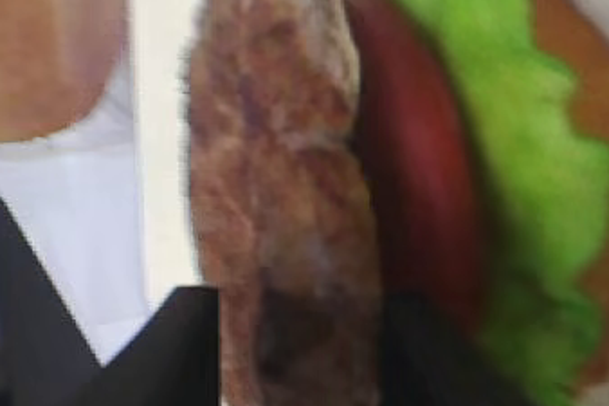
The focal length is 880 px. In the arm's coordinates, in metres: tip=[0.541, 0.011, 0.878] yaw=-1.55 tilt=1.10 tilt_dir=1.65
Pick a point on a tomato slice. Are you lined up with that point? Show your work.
Tomato slice: pixel (424, 181)
Where the gripper would land, going straight down: (308, 333)
Gap right in the image ≈ -0.004 m
Gap up in the image ≈ 0.017 m
Image right, in the arm's axes = (cos(yaw), sin(yaw)) = (cos(-1.55), sin(-1.55)) = (0.021, -1.000)
Image up, in the arm's axes = (-sin(yaw), cos(yaw)) = (1.000, 0.021)
Move = gap right × image right + gap up × image up = -0.004 × (0.021, -1.000) + 0.017 × (1.000, 0.021) = (0.017, 0.004) m
Goal = tip + move = (0.541, 0.011) + (0.017, 0.004) = (0.558, 0.015) m
Distance to move = √(0.017² + 0.004²) = 0.017 m
Lined up (within 0.02 m)? 0.017 < 0.02, so yes
